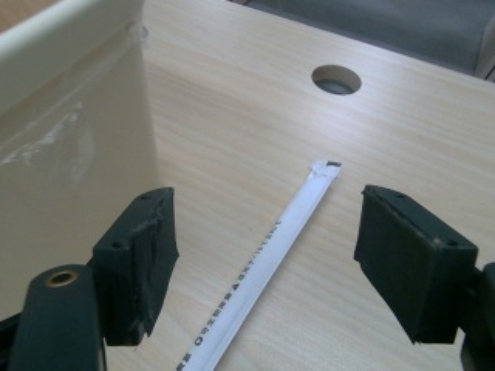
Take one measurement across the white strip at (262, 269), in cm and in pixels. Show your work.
True size ~ 1.6 cm
Opposite edges: (250, 262), (271, 275)
Size in the image = sqrt((271 - 250)**2 + (275 - 262)**2) = 25 px
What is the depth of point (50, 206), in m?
0.14
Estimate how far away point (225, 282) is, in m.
0.21
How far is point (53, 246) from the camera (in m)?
0.16
